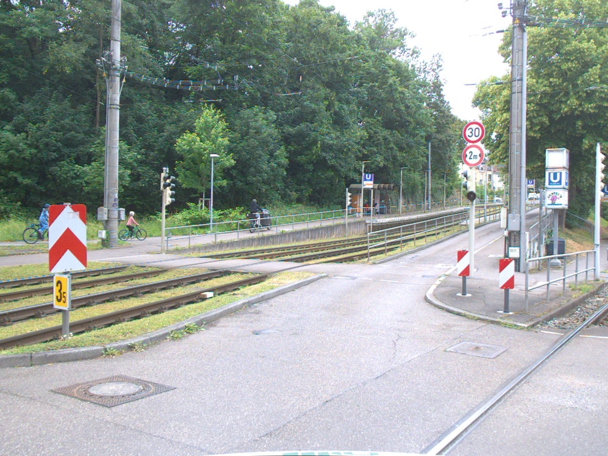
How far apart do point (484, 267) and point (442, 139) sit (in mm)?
57041

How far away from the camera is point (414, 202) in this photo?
6832 cm

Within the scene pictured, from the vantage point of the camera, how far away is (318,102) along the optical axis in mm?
48021

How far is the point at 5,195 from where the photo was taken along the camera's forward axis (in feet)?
123

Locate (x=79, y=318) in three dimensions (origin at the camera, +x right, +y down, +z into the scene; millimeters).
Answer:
(-3752, 1445, 10242)

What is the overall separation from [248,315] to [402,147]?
2017 inches

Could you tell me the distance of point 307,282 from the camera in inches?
578

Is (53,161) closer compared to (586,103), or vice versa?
(586,103)

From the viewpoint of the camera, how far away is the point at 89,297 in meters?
12.0

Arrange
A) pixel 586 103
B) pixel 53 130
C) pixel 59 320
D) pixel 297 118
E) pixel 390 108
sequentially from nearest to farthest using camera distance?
pixel 59 320, pixel 586 103, pixel 53 130, pixel 297 118, pixel 390 108

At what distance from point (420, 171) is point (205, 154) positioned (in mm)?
44114

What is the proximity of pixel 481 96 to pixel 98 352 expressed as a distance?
33.3m

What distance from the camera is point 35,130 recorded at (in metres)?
36.4

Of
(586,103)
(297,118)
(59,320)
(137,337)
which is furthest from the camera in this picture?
(297,118)

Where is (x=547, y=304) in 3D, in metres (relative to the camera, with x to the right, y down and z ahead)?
(4.78, 1.43, 12.10)

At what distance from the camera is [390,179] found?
62.4 m

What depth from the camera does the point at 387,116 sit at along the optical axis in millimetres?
56379

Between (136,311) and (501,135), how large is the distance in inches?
1133

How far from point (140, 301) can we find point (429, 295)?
593 cm

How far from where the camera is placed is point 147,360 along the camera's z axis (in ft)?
21.8

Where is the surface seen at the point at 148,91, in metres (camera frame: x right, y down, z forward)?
(-10.98, -9.20, 43.23)

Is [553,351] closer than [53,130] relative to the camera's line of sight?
Yes

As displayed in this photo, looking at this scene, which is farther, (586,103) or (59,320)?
(586,103)
